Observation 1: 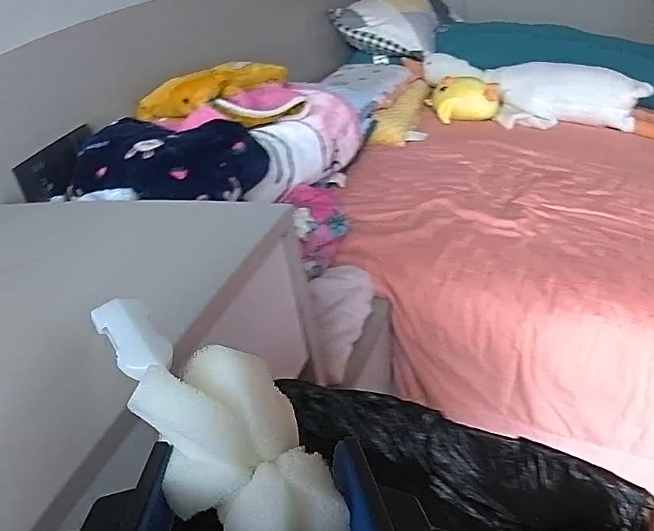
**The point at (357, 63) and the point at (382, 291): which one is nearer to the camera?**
The point at (382, 291).

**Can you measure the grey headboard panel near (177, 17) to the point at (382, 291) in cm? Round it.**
About 72 cm.

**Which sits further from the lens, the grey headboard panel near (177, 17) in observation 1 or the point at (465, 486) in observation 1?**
The grey headboard panel near (177, 17) in observation 1.

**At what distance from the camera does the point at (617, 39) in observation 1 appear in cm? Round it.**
About 150 cm.

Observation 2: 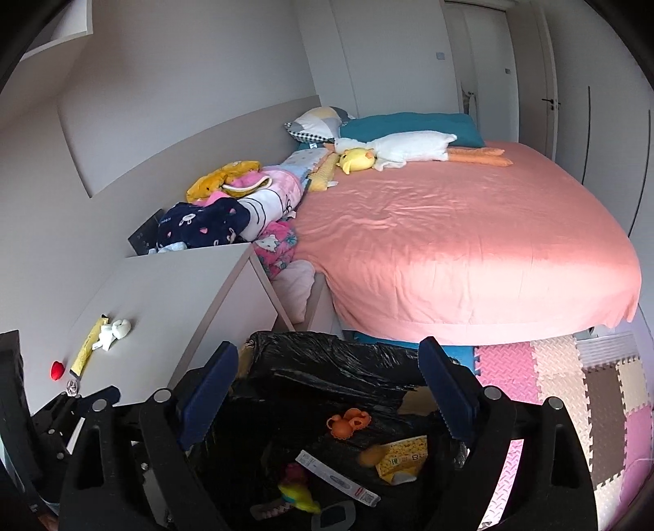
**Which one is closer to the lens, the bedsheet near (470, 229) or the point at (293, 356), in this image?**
The point at (293, 356).

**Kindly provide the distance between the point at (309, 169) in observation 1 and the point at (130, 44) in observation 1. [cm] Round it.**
About 43 cm.

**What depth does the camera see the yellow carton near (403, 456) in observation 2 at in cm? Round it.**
About 34 cm.

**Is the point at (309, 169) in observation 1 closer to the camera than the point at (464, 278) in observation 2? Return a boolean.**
False

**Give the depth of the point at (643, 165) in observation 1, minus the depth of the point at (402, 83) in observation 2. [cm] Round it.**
-95 cm.

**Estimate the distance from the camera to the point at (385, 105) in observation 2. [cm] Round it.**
About 220 cm.

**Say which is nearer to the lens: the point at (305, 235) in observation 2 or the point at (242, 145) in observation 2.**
The point at (305, 235) in observation 2.

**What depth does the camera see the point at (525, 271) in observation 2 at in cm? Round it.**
About 62 cm.

